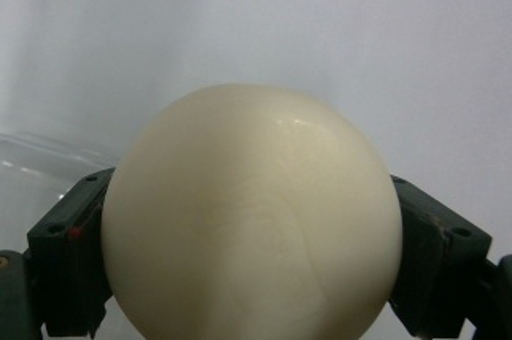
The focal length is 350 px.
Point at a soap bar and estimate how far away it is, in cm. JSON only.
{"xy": [252, 210], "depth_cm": 6.8}
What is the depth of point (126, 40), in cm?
14.7
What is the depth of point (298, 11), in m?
0.140
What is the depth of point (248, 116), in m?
0.067
